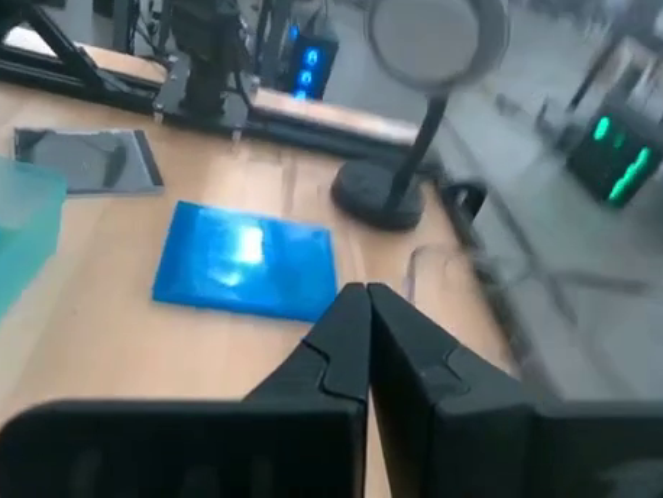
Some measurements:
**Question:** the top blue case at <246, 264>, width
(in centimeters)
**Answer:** Approximately 17.0cm.

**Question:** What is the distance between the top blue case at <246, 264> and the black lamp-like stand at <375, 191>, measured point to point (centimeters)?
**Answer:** They're about 22.2cm apart.

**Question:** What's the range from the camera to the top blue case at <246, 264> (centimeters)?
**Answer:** Looks like 46.5cm.

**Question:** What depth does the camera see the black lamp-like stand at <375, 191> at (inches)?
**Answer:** It's about 24.0in away.

